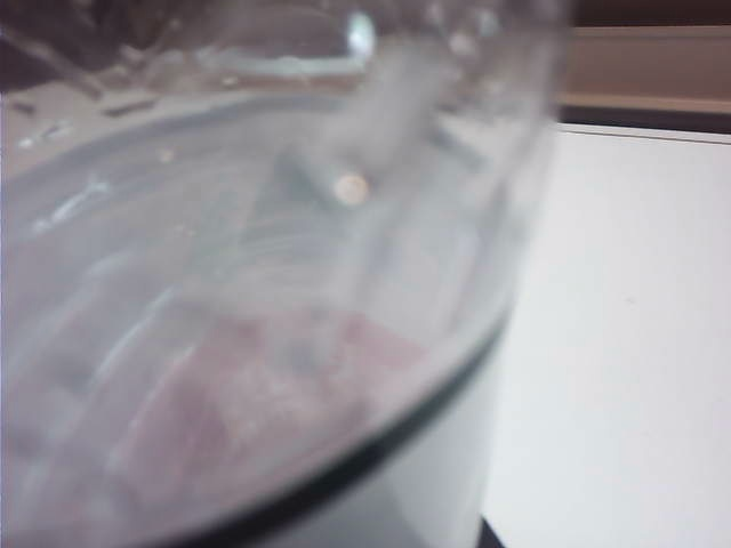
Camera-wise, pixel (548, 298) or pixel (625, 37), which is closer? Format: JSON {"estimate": "pixel (548, 298)"}
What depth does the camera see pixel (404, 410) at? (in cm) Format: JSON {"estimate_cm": 27.7}
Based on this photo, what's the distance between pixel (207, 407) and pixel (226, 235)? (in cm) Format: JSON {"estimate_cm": 19.3}
